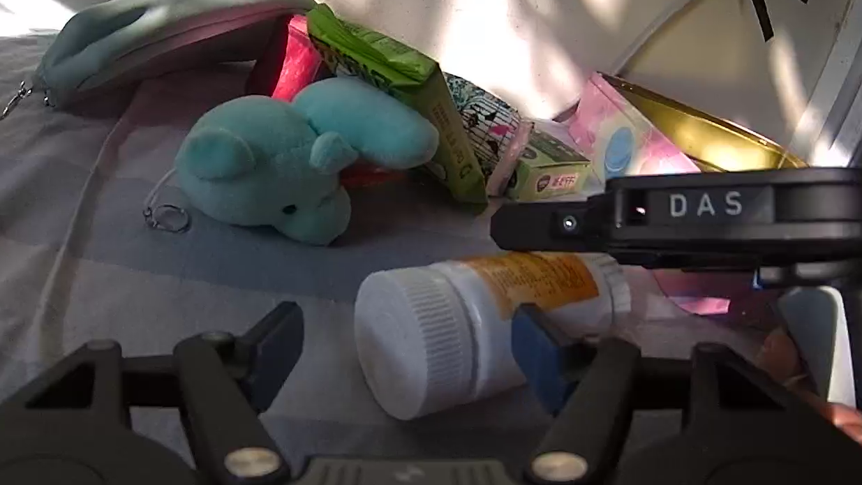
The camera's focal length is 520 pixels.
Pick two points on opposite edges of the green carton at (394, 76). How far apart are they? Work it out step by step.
Real size: about 12.0 cm
Edges: (326, 5), (479, 165)
Size in the image = sqrt((479 - 326)^2 + (165 - 5)^2) = 221 px
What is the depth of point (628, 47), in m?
0.51
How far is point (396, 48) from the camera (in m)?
0.23
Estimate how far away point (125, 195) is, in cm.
22.7
